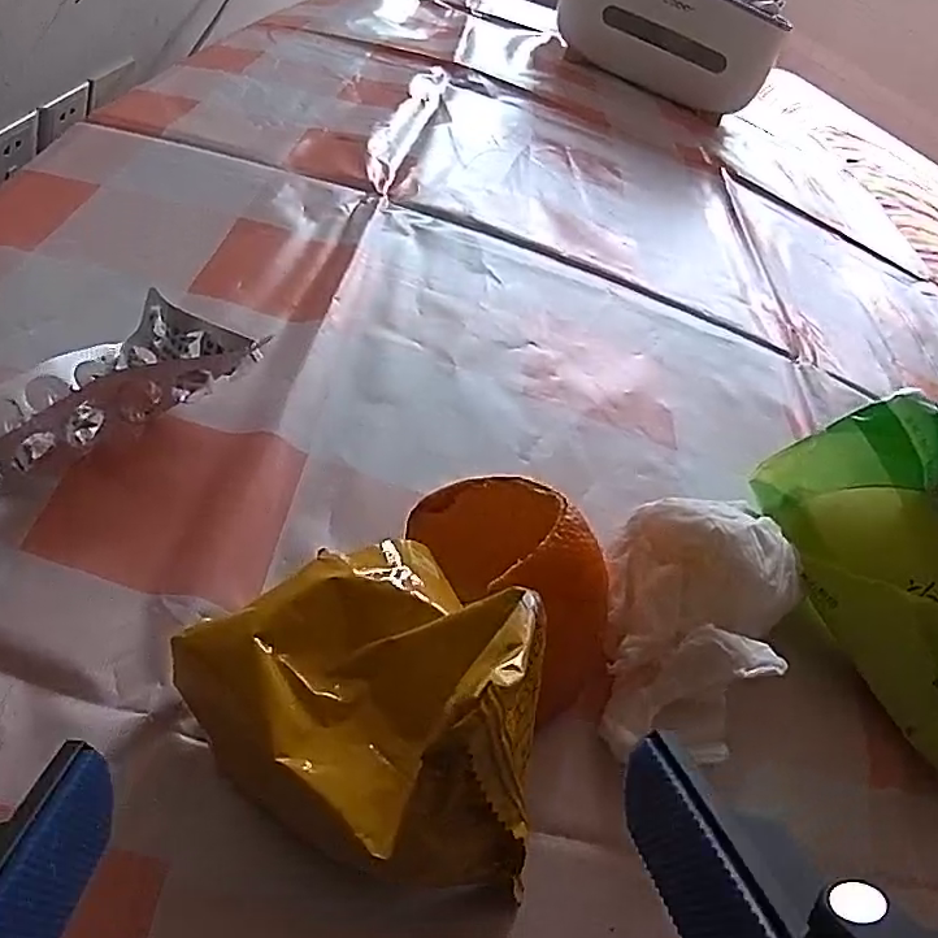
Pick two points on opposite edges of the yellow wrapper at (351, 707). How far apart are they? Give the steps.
Real size ≈ 5.5 cm
Opposite edges: (339, 860), (365, 548)
Size in pixels = √((365 - 339)² + (860 - 548)²) = 313 px
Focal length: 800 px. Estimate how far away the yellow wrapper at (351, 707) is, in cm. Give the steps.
Depth = focal length × real size / size in pixels = 800 × 5.5 / 313 = 14.1 cm
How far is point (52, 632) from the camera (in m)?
0.15
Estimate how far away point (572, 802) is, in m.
0.16
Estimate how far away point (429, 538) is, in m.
0.17
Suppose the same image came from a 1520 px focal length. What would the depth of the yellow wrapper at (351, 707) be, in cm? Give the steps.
Depth = focal length × real size / size in pixels = 1520 × 5.5 / 313 = 26.7 cm
